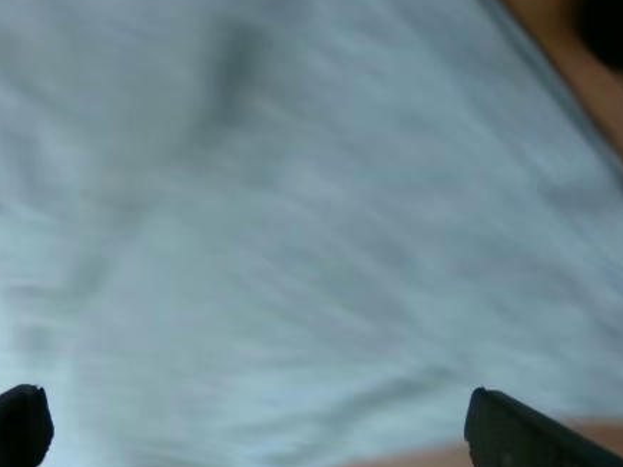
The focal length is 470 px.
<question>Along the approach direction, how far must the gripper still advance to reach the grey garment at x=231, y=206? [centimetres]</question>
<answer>13.1 cm</answer>
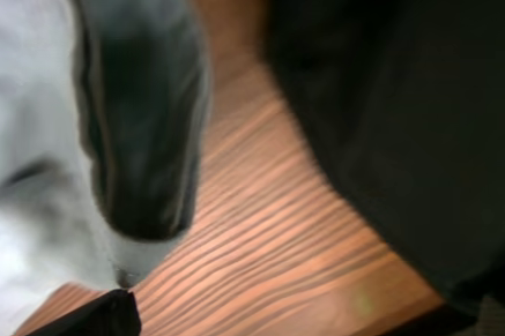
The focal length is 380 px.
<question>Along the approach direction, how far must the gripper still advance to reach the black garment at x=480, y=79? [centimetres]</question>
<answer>12.2 cm</answer>
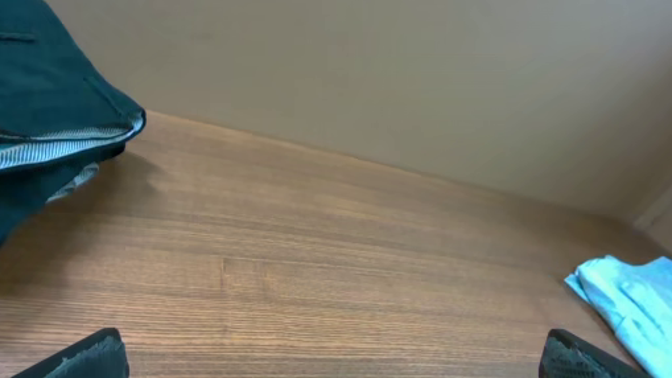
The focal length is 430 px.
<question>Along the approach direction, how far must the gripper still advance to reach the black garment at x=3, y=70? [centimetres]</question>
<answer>23.4 cm</answer>
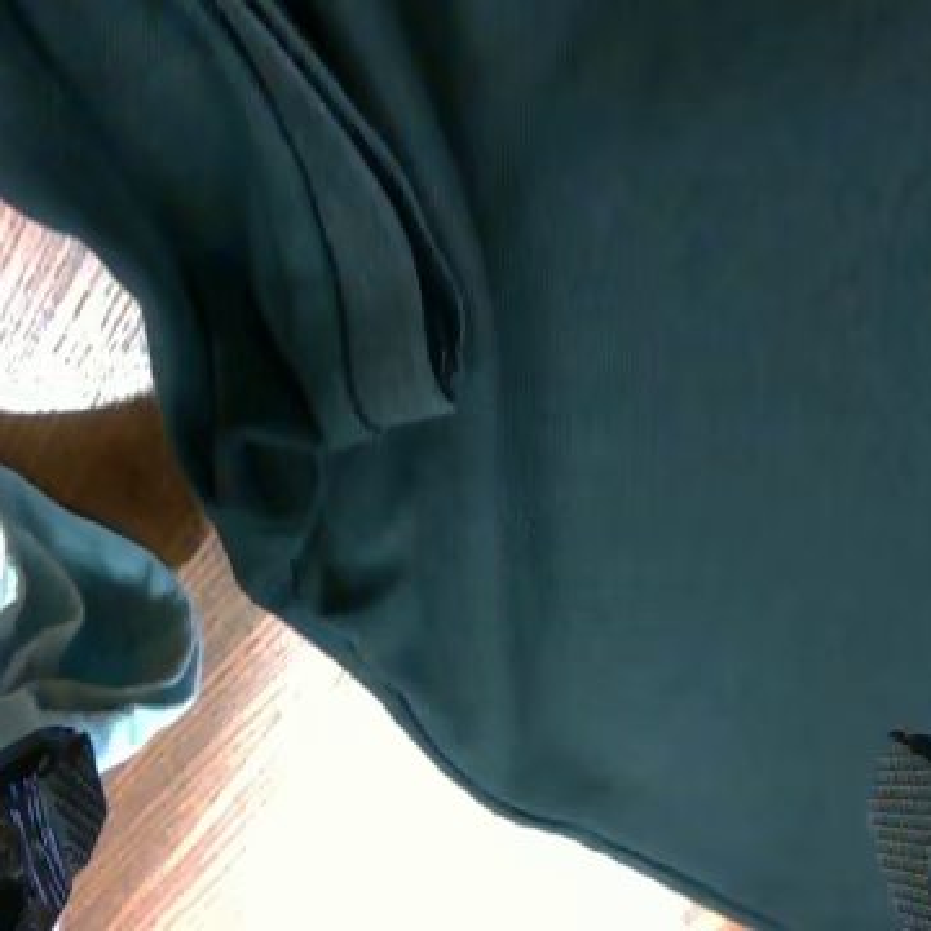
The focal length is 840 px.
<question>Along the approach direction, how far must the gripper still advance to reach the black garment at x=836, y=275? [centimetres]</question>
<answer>8.5 cm</answer>
